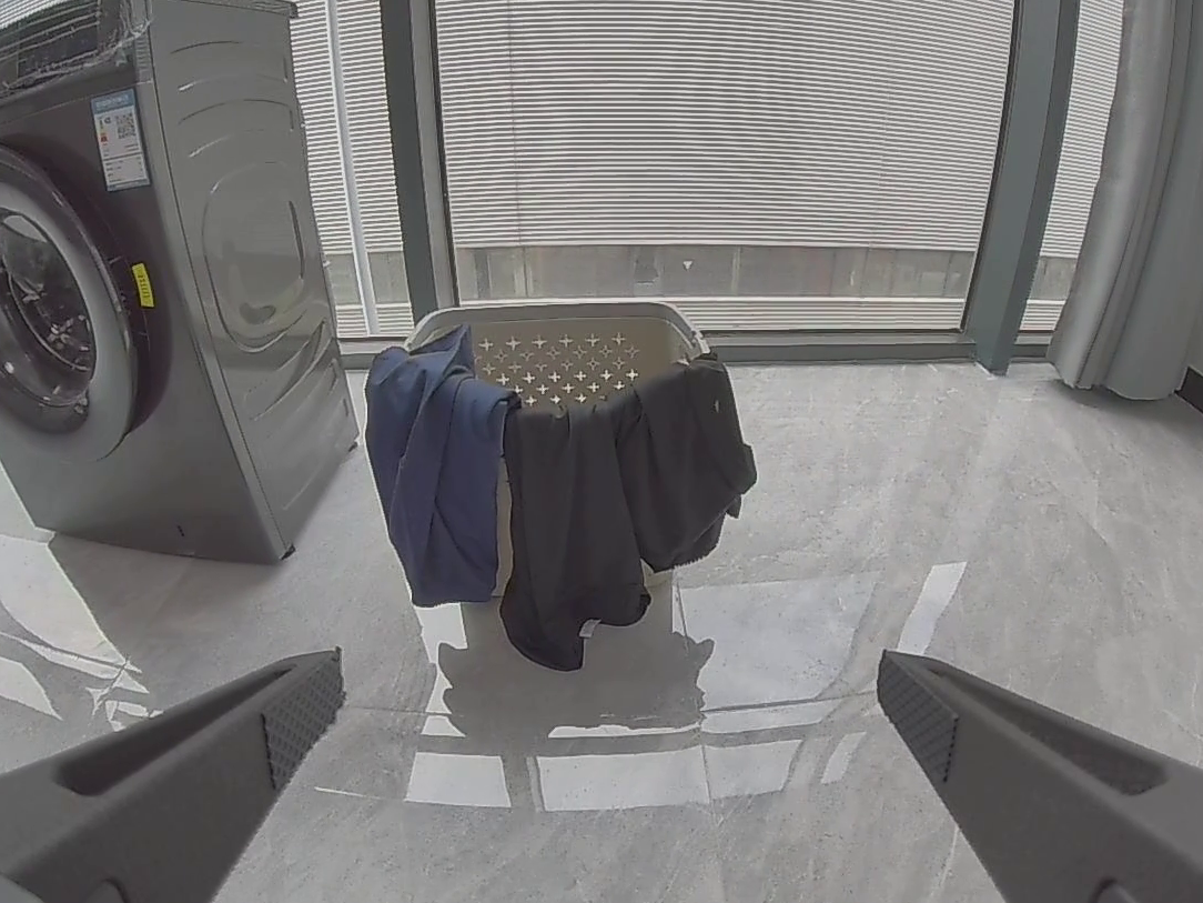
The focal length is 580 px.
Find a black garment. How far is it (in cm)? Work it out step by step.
Location: (627, 478)
Edges: (513, 548), (754, 481)
Apparent span = √((754 − 513)² + (548 − 481)²) = 250 px
Physical span ≈ 28.9 cm
Depth = focal length × physical span ÷ apparent span = 580 × 28.9 ÷ 250 = 67.0 cm
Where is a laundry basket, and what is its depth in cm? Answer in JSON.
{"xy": [560, 353], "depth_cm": 87.7}
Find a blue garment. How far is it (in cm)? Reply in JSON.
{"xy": [434, 424], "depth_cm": 59.3}
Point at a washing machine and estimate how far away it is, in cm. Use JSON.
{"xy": [101, 170], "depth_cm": 52.7}
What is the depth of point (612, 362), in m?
0.89
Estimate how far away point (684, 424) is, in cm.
62.9
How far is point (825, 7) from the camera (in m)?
1.15
